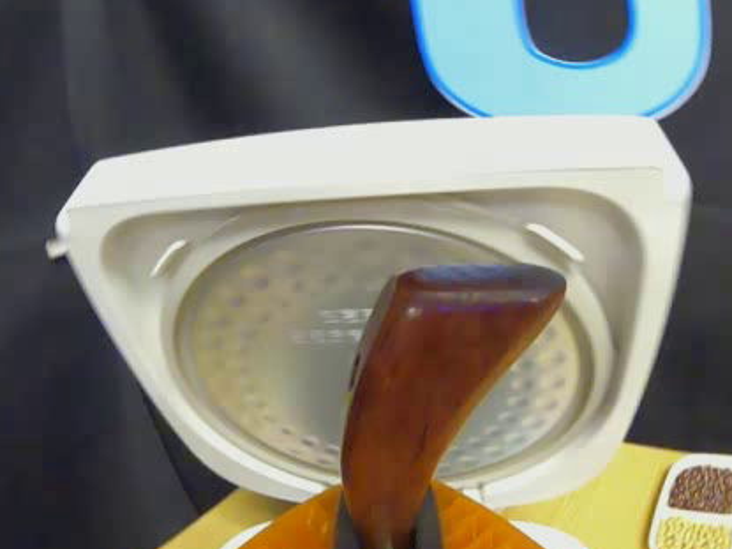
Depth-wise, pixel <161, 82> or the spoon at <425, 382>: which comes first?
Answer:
the spoon at <425, 382>
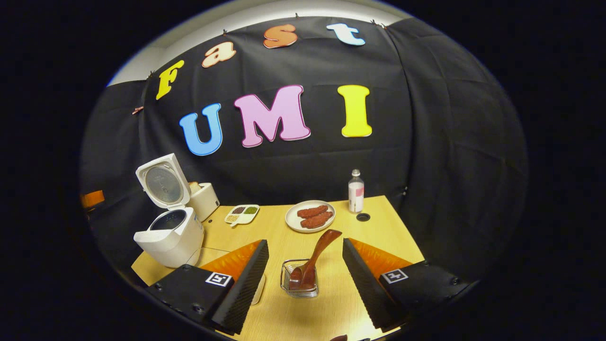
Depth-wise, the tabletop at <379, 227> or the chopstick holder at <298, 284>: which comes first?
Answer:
the chopstick holder
